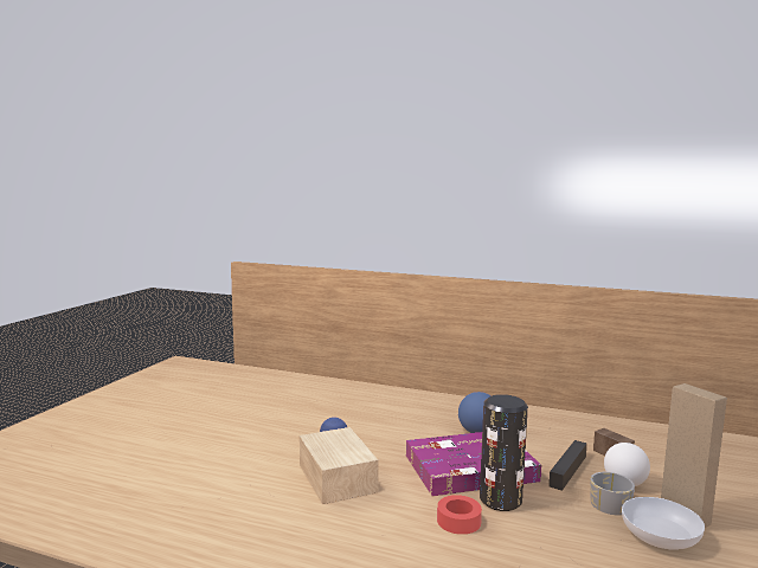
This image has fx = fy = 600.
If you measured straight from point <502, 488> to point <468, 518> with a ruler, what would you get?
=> Roughly 7 centimeters
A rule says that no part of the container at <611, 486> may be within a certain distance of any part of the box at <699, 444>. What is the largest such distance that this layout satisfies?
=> Roughly 3 centimeters
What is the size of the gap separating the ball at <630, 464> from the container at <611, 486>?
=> Roughly 1 centimeter
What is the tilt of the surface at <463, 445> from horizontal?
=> Roughly 0 degrees
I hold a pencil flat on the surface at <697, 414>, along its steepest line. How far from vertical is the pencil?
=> Roughly 0 degrees
